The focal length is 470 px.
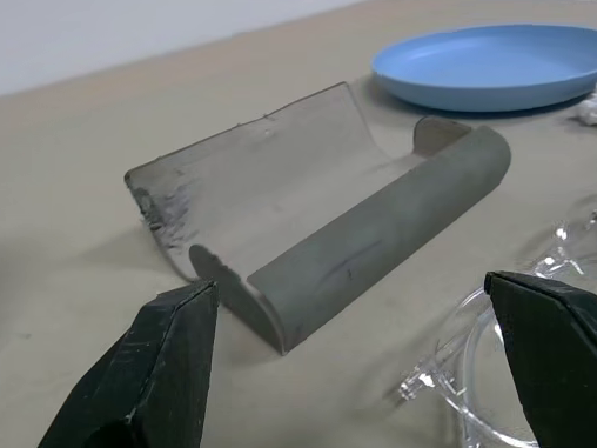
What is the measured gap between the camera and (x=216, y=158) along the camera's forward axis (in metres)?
0.23

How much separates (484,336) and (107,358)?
0.13 metres

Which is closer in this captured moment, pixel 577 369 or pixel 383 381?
pixel 577 369

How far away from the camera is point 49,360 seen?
17.3 centimetres

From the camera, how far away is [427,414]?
0.13 m

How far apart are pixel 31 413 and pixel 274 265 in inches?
3.76

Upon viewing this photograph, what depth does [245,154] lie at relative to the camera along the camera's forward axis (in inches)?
9.44

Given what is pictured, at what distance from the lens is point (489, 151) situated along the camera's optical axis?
0.22 meters

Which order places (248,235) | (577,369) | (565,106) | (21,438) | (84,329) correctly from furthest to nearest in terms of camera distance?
(565,106) → (248,235) → (84,329) → (21,438) → (577,369)

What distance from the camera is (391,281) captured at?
18.9 cm

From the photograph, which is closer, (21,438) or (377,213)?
(21,438)

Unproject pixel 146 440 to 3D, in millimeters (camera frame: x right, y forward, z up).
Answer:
(-20, 60, -29)

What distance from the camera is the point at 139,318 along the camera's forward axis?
3.05 inches

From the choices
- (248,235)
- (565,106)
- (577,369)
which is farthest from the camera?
(565,106)

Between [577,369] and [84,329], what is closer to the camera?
[577,369]

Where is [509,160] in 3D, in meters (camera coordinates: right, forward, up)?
(0.105, 0.229, 0.032)

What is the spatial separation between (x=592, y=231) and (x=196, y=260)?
168mm

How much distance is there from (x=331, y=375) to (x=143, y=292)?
0.310 ft

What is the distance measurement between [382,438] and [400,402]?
0.044 ft

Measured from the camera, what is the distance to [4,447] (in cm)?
14.3

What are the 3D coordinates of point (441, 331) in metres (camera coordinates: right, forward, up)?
(0.051, 0.162, -0.038)

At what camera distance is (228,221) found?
0.23 meters

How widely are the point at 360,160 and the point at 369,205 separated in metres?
0.09
